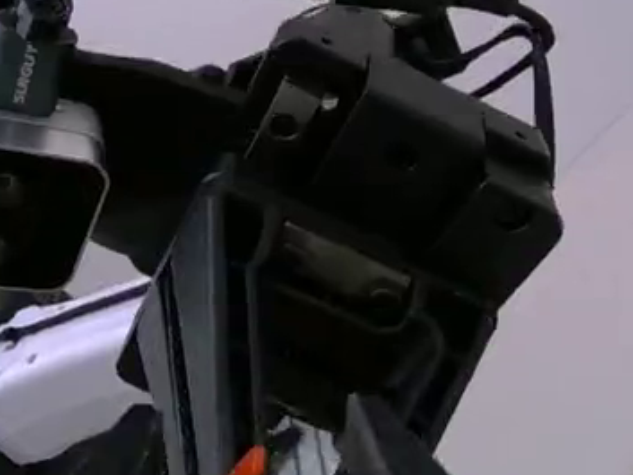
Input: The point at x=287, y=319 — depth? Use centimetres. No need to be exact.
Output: approx. 14 centimetres
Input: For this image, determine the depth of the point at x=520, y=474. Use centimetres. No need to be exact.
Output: approx. 68 centimetres
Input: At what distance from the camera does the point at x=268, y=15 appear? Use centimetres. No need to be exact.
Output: approx. 80 centimetres
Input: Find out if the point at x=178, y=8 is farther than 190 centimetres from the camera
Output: no
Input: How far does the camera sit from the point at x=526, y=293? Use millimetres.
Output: approx. 839 millimetres
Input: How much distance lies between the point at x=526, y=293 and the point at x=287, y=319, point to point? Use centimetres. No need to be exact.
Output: approx. 74 centimetres
